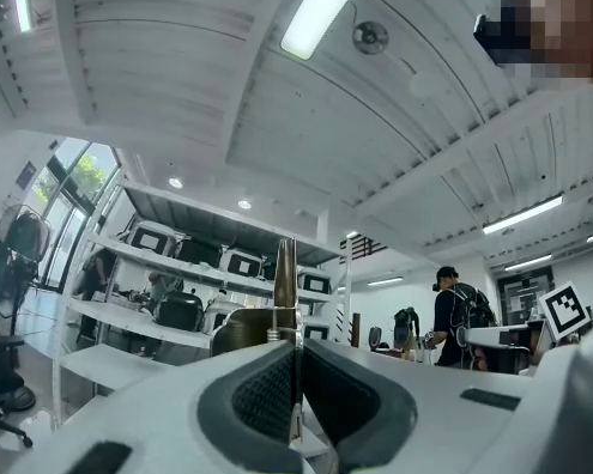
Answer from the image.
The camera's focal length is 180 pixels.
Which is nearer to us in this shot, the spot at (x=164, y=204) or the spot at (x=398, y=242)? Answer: the spot at (x=164, y=204)
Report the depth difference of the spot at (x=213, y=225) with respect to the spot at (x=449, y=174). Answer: -0.30 m
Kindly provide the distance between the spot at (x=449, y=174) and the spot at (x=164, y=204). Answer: 2.91 m
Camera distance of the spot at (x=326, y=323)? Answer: 1.44 m
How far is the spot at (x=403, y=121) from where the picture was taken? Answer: 1.37 m
